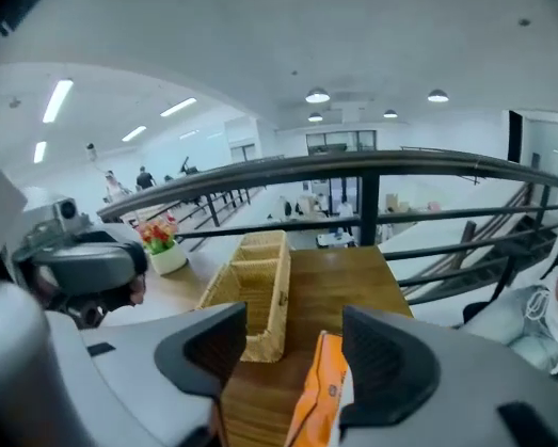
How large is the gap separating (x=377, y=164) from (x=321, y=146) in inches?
309.38

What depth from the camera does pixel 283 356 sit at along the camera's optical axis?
234 mm

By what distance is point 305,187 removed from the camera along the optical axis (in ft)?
27.406

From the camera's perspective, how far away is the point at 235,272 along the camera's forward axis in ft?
1.224

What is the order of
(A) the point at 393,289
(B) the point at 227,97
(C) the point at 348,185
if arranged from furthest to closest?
(C) the point at 348,185 → (B) the point at 227,97 → (A) the point at 393,289

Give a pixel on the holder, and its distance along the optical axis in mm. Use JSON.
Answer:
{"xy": [255, 285], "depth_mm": 384}

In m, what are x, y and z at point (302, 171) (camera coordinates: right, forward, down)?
(0.071, 0.483, -0.163)

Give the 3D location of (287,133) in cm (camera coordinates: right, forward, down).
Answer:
(34.6, 708.6, -425.7)

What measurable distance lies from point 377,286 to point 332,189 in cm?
839.4

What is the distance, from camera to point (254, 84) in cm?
342.0

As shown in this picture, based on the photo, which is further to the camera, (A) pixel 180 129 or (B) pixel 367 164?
(A) pixel 180 129

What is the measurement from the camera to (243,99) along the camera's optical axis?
3107 millimetres

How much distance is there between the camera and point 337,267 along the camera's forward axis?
417 millimetres

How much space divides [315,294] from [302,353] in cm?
13.8

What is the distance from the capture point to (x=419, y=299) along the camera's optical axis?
683 mm

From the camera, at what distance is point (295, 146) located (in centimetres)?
735.0

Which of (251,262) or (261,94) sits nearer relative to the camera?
(251,262)

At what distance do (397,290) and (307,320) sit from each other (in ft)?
0.717

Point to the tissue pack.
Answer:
[318, 398]
